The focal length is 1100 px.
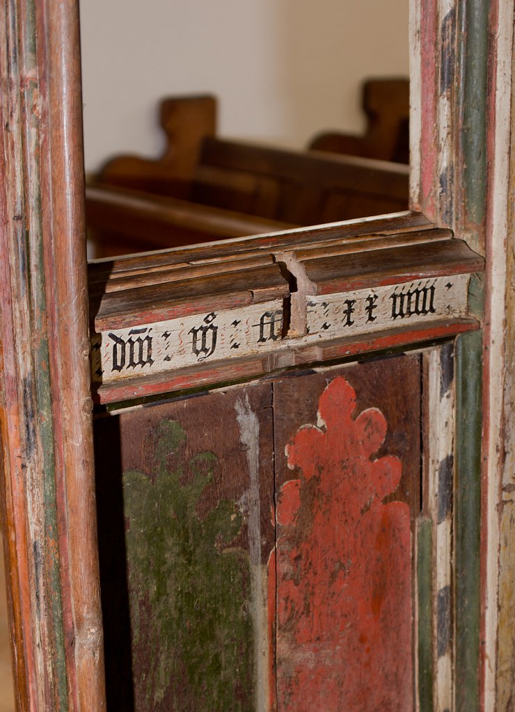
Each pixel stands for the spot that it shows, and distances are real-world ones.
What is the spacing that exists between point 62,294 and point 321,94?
8.09 ft

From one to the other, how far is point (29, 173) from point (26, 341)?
0.58ft

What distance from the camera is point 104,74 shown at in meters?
3.14

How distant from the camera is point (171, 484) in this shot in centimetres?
135

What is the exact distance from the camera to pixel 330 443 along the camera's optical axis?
146 cm

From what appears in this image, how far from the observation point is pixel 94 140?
3.21 m

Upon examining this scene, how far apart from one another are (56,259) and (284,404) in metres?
0.39

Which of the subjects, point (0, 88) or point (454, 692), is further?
point (454, 692)

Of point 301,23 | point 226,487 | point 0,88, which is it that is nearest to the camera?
point 0,88

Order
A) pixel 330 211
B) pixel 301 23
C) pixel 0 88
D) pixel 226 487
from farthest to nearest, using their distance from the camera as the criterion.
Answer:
pixel 301 23 > pixel 330 211 > pixel 226 487 > pixel 0 88

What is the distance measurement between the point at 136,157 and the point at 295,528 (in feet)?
6.57

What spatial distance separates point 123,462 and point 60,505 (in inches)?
4.5

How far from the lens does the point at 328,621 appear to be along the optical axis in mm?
1525

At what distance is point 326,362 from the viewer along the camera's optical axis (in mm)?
1415

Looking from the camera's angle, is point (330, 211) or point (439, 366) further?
point (330, 211)

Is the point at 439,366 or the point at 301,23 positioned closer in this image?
the point at 439,366

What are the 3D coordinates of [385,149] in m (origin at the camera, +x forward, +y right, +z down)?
(3.47, 0.40, -0.65)

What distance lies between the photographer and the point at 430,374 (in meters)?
1.51

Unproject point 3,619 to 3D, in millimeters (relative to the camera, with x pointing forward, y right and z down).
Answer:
(2275, -525, 543)

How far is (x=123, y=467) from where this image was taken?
4.31 feet

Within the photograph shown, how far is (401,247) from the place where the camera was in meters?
1.43

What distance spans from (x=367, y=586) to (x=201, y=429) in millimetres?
374

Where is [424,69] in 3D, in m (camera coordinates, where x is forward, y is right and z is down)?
(1.44, 0.22, -0.37)
